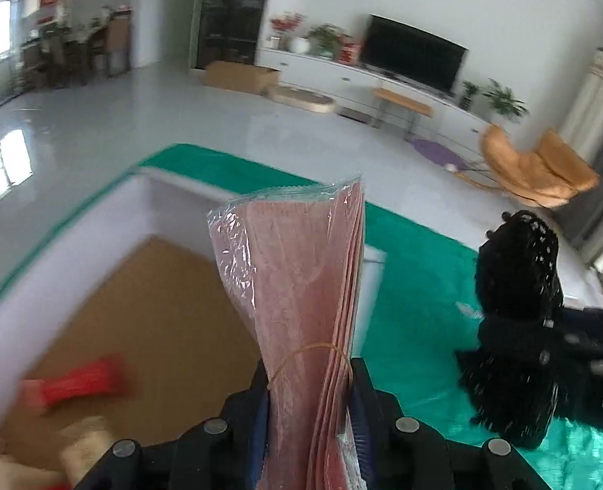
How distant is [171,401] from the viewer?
0.841 feet

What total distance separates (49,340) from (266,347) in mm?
323

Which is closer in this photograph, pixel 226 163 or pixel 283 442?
pixel 283 442

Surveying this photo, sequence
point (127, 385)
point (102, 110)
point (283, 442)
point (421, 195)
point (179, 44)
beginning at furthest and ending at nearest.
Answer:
point (179, 44) > point (102, 110) > point (421, 195) > point (127, 385) > point (283, 442)

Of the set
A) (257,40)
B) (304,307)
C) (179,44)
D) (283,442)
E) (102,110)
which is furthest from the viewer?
(179,44)

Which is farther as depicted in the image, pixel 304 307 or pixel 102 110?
pixel 102 110

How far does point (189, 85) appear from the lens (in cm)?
256.6

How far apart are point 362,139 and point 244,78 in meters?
1.200

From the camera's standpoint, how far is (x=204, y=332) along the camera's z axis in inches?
12.81

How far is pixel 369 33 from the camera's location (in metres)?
2.159

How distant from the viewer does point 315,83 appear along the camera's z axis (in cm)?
250.0

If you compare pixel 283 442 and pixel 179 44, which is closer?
pixel 283 442

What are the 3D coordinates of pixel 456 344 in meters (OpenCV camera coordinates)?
(0.204, 0.125, 0.351)

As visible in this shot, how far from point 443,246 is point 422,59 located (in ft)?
7.934

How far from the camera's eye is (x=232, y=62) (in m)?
2.539

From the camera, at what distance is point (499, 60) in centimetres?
184.0

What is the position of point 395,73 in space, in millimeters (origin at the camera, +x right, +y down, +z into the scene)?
(788, -1522, 2293)

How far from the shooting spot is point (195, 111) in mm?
2121

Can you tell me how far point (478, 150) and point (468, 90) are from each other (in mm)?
542

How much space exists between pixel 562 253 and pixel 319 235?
2.451 m

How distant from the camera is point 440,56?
2046 mm

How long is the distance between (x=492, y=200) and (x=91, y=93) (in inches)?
152.77

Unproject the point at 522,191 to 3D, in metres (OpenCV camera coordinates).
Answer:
(1.217, -0.347, 1.381)
